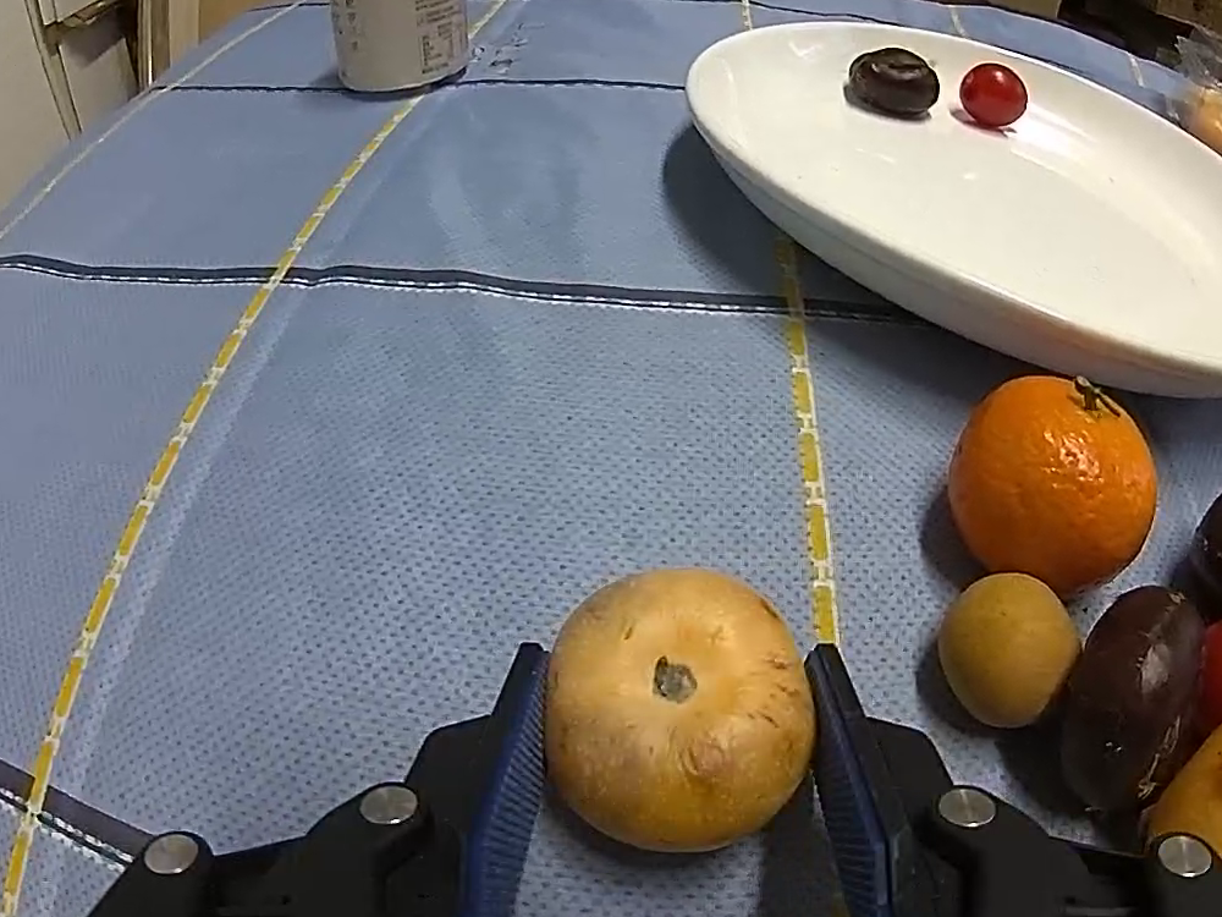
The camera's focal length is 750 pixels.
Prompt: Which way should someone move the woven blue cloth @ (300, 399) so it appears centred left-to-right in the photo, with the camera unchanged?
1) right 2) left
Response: 1)

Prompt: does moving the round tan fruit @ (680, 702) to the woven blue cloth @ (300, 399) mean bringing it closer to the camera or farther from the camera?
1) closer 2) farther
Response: 2)

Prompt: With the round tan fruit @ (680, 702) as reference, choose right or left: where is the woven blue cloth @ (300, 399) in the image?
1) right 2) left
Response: 2)

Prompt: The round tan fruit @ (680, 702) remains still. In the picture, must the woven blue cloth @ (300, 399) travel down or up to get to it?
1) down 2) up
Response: 1)

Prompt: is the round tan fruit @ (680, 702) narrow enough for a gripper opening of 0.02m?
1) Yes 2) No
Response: 2)

